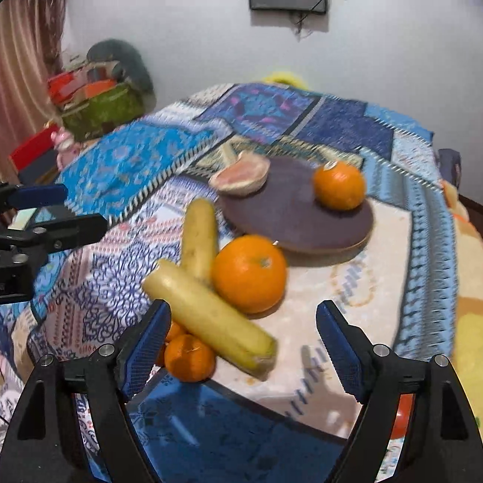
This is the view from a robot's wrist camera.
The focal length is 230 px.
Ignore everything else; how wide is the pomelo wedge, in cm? roughly 4.6 cm
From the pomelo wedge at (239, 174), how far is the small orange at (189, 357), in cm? Roughly 20.4 cm in a straight line.
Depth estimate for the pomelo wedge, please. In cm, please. It's about 26.2 cm away.
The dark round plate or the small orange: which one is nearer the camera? The small orange, by the look of it.
